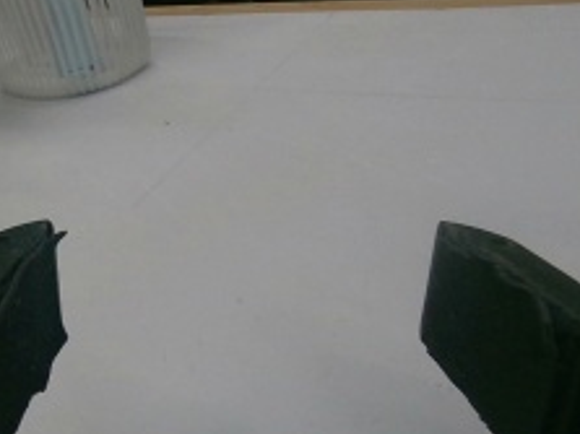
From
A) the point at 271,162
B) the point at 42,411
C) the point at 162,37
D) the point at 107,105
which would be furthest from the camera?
the point at 162,37

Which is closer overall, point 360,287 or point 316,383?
point 316,383

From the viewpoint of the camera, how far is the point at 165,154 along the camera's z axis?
0.977 ft

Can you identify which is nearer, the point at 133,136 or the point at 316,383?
the point at 316,383

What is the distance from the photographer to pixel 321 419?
16.2 centimetres

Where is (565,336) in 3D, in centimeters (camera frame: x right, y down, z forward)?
(3.3, 1.5, 7.5)

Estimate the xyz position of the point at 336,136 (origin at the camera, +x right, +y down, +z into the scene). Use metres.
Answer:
(0.022, -0.040, 0.296)

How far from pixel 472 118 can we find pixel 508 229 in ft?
0.293

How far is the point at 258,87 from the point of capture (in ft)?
1.174

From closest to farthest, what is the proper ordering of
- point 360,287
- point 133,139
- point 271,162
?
point 360,287
point 271,162
point 133,139

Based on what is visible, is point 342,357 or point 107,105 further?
point 107,105

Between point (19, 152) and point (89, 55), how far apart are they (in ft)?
0.285

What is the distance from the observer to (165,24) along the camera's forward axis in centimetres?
49.9

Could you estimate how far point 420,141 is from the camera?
284 millimetres

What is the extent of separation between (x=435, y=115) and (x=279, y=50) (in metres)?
0.145

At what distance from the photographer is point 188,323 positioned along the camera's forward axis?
195 mm

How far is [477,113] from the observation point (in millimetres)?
303

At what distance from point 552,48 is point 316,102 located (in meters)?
0.139

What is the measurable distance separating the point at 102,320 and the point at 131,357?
0.023 meters

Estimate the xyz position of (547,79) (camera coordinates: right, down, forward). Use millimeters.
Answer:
(132, -71, 324)

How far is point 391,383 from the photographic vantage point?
17.2cm

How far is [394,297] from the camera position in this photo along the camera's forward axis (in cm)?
20.0

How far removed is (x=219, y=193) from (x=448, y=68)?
0.547 ft
